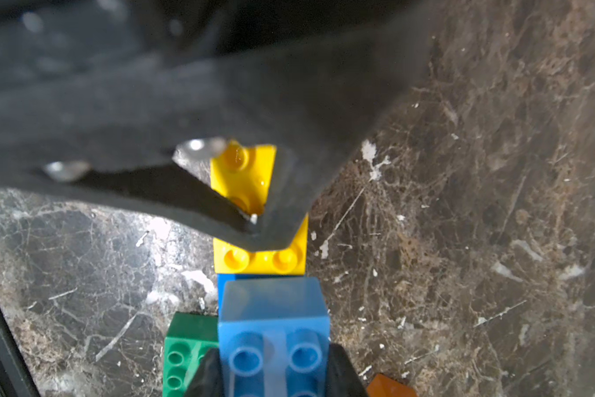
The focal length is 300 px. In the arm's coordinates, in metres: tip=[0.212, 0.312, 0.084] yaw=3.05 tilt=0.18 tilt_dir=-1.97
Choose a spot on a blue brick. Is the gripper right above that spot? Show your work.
Blue brick: at (273, 329)
Going straight down, the gripper lands at: (275, 364)
Gap right in the image ≈ -0.002 m
Gap up in the image ≈ 0.017 m
Image right, in the arm's axes = (cos(yaw), sin(yaw)) = (cos(3.05), sin(3.05)) = (-0.996, 0.091)
Image up, in the arm's axes = (-sin(yaw), cos(yaw)) = (-0.091, -0.996)
Move = gap right × image right + gap up × image up = -0.002 × (-0.996, 0.091) + 0.017 × (-0.091, -0.996) = (0.000, -0.017) m
New position = tip + move = (0.212, 0.312) + (0.000, -0.017) = (0.212, 0.295) m
Length of the move = √(0.000² + (-0.017)²) = 0.017 m
Lined up (within 0.02 m)? 0.017 < 0.02, so yes
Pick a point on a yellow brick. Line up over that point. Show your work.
Yellow brick: at (241, 169)
Going straight down, the gripper lands at: (275, 364)
Gap right in the image ≈ -0.011 m
Gap up in the image ≈ 0.057 m
Image right, in the arm's axes = (cos(yaw), sin(yaw)) = (cos(3.05), sin(3.05)) = (-0.996, 0.091)
Image up, in the arm's axes = (-sin(yaw), cos(yaw)) = (-0.091, -0.996)
Move = gap right × image right + gap up × image up = -0.011 × (-0.996, 0.091) + 0.057 × (-0.091, -0.996) = (0.006, -0.058) m
New position = tip + move = (0.212, 0.312) + (0.006, -0.058) = (0.218, 0.254) m
Length of the move = √(0.006² + (-0.058)²) = 0.058 m
Lined up before the move (within 0.02 m)? 0.058 ≥ 0.02, so no
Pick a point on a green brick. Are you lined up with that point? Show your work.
Green brick: at (192, 334)
Going straight down, the gripper lands at: (275, 364)
Gap right in the image ≈ -0.044 m
Gap up in the image ≈ -0.040 m, ignoring height (the point only appears above the landing spot because of the viewpoint)
Image right, in the arm's axes = (cos(yaw), sin(yaw)) = (cos(3.05), sin(3.05)) = (-0.996, 0.091)
Image up, in the arm's axes = (-sin(yaw), cos(yaw)) = (-0.091, -0.996)
Move = gap right × image right + gap up × image up = -0.044 × (-0.996, 0.091) + (-0.040) × (-0.091, -0.996) = (0.047, 0.036) m
New position = tip + move = (0.212, 0.312) + (0.047, 0.036) = (0.259, 0.348) m
Length of the move = √(0.047² + 0.036²) = 0.059 m
Lined up (within 0.02 m)? 0.059 ≥ 0.02, so no
